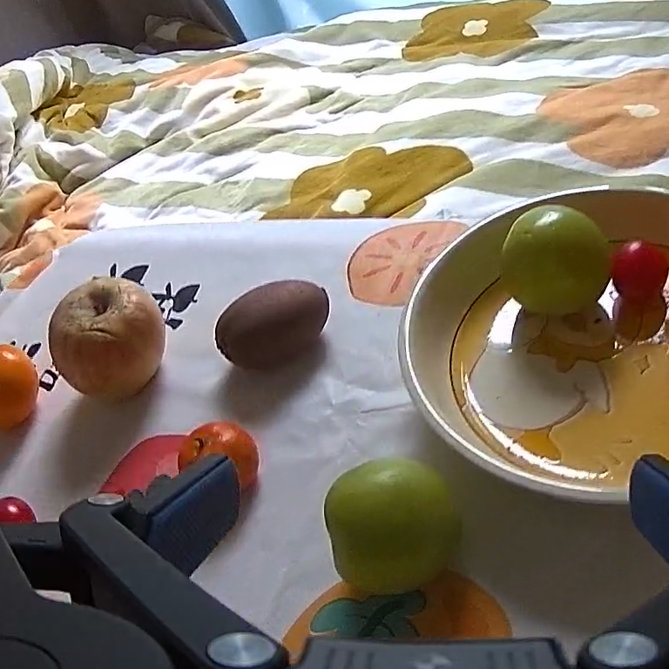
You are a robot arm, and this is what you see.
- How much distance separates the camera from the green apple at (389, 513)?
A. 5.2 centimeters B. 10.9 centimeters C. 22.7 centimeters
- C. 22.7 centimeters
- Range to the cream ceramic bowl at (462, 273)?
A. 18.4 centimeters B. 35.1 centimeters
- B. 35.1 centimeters
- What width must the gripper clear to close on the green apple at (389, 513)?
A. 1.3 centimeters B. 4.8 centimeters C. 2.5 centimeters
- B. 4.8 centimeters
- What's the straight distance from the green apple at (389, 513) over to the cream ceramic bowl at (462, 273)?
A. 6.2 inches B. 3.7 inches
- A. 6.2 inches
